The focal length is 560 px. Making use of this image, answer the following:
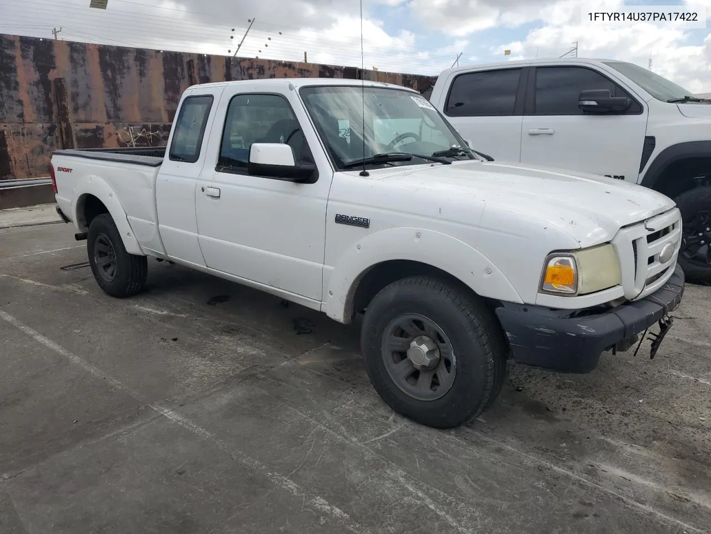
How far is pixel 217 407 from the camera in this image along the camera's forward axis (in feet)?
11.0

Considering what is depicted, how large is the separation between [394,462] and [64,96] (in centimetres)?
1108

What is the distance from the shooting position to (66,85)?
438 inches

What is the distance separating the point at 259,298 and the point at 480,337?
3.04 meters

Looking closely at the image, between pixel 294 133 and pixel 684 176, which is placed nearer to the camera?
pixel 294 133

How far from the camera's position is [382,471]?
8.93 ft

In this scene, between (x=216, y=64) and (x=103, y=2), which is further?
(x=216, y=64)

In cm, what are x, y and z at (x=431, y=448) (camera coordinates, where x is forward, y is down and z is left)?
(291, 94, -39)

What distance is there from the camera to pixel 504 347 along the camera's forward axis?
2.85 metres

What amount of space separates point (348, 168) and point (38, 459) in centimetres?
228

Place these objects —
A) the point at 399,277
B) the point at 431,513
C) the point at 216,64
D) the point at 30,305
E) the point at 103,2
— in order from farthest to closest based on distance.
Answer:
the point at 216,64 > the point at 103,2 > the point at 30,305 > the point at 399,277 > the point at 431,513

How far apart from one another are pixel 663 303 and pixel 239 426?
7.73 ft

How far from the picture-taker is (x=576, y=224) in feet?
8.38

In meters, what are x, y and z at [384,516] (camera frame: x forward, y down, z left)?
(2.43, 1.08, -0.12)

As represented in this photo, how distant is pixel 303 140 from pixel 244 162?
628mm

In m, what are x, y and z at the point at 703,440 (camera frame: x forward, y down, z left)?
(2.96, 0.92, -1.84)

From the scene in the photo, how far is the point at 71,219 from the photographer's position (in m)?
5.70

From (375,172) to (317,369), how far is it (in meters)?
1.43

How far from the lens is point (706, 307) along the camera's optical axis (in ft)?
16.0

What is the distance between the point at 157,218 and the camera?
467 centimetres

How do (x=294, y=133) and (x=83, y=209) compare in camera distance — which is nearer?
(x=294, y=133)

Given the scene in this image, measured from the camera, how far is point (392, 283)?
3.08 meters

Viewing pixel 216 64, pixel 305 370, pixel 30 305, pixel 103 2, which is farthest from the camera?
pixel 216 64
